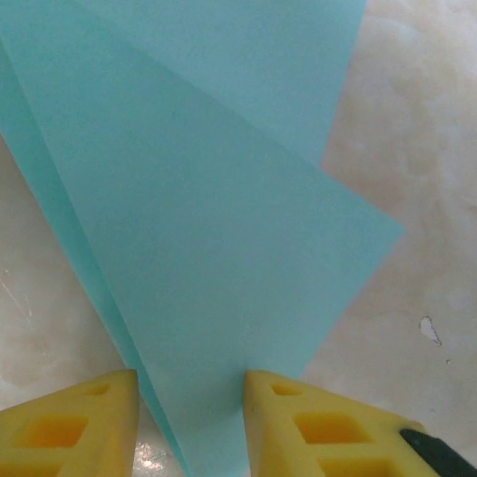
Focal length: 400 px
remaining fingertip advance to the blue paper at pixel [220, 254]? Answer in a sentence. The axial distance from the jaws to the blue paper at pixel [220, 254] is 1 in.
